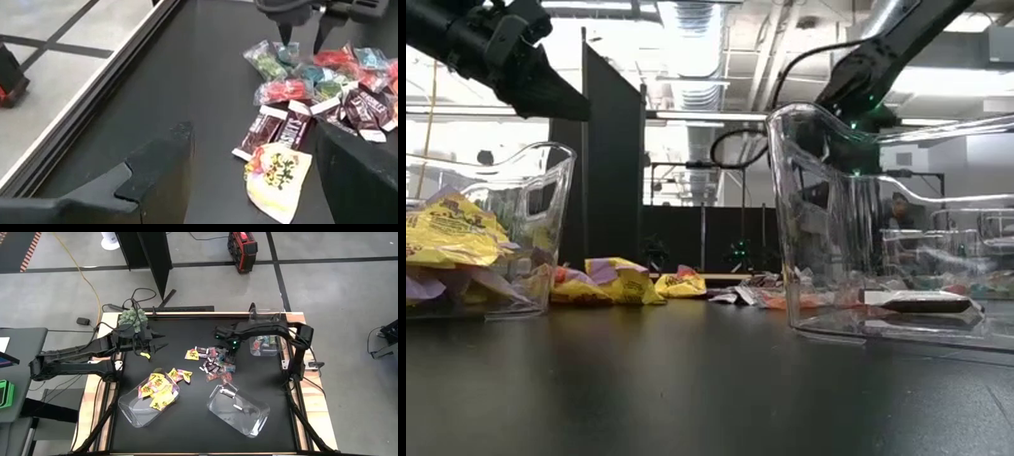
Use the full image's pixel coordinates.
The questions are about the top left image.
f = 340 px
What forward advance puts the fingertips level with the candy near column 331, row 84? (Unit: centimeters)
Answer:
Roughly 27.9 cm.
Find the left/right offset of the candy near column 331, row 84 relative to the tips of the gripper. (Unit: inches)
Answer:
Roughly 4.5 in to the right.
